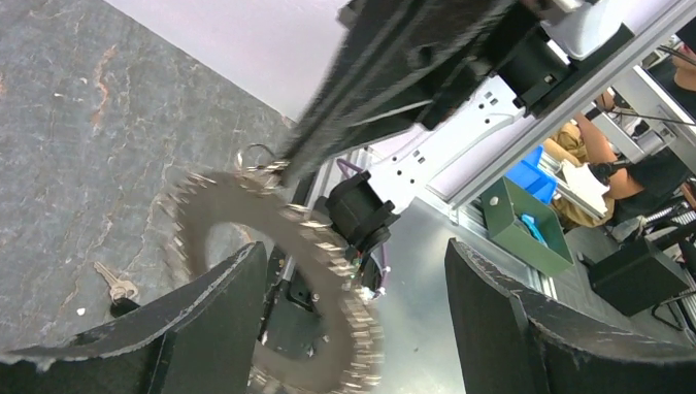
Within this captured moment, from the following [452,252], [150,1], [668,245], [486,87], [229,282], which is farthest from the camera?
[668,245]

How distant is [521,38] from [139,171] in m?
0.499

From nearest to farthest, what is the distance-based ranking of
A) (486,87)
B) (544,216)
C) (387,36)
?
(387,36) < (486,87) < (544,216)

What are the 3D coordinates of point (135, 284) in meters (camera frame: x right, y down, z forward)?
(-0.221, 0.091, 0.469)

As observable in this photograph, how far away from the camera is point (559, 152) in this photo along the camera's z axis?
1456 millimetres

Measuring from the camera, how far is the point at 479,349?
0.107 meters

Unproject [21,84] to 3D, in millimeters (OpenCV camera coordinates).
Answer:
(-390, -135, 536)

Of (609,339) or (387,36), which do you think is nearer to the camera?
(609,339)

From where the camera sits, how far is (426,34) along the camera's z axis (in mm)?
165

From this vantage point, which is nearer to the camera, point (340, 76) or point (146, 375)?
point (146, 375)

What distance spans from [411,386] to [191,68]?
0.590 m

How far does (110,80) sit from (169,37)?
0.168 m

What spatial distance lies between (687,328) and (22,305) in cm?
457.9

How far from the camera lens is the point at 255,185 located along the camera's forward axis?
196 millimetres

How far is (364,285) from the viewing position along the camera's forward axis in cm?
65.0

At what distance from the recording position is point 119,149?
558mm

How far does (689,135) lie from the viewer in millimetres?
798

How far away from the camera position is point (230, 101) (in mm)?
736

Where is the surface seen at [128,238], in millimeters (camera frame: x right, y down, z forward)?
(-241, 46, 494)

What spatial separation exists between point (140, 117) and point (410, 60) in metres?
0.536

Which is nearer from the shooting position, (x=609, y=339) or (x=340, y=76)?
(x=609, y=339)

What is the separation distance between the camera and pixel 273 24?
74.9 centimetres

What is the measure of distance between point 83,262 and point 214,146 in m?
0.255
